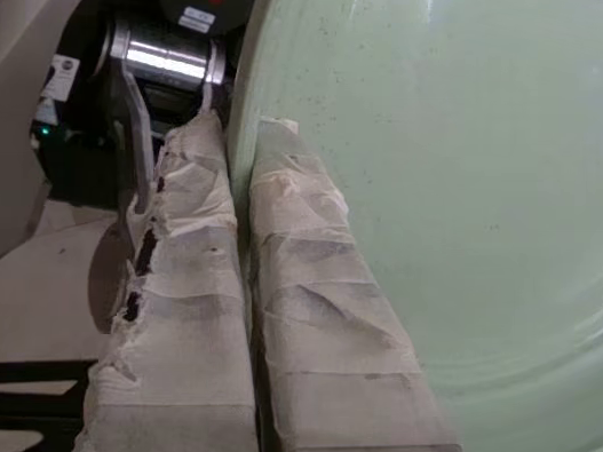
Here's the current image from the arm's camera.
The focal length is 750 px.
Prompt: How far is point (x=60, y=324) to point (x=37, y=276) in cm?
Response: 13.4

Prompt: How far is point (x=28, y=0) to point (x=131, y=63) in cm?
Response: 17.4

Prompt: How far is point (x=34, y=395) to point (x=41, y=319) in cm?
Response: 117.8

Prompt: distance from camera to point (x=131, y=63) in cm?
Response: 92.8

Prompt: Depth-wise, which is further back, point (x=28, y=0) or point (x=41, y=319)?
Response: point (x=41, y=319)

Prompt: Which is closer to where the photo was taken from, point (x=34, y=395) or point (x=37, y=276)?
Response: point (x=34, y=395)

